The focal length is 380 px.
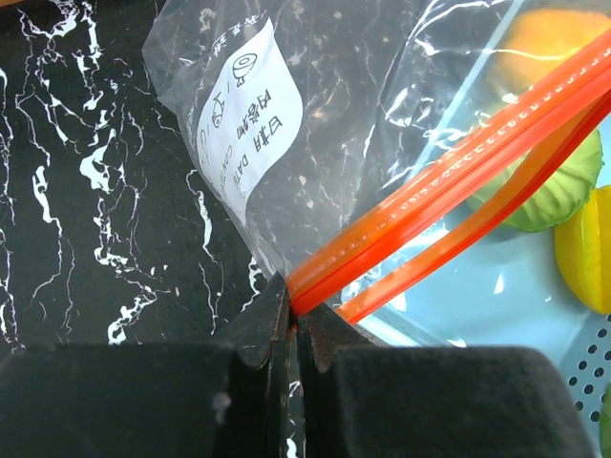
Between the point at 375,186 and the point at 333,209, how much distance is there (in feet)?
0.136

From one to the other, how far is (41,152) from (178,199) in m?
0.135

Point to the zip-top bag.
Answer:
(286, 95)

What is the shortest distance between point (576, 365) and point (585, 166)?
6.44 inches

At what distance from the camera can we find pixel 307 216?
320 millimetres

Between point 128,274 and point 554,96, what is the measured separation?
330mm

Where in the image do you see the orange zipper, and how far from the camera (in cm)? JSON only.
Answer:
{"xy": [449, 182], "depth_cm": 8.7}

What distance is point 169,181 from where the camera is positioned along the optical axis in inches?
13.10

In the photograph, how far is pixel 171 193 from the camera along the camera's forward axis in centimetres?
33.2

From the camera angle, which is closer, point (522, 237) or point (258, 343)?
point (258, 343)

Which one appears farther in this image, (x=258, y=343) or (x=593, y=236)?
(x=593, y=236)

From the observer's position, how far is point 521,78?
0.921 feet

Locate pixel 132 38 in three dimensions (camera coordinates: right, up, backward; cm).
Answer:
(-15.3, 17.7, -34.0)

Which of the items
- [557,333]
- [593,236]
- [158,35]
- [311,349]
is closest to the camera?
[311,349]

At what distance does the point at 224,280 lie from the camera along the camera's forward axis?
12.88 inches

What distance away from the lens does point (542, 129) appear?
8.5 cm

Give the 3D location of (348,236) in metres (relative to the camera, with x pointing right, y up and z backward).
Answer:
(0.013, -0.001, -0.099)

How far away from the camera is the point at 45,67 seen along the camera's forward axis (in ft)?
1.119

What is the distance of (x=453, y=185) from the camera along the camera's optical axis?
8.7 centimetres
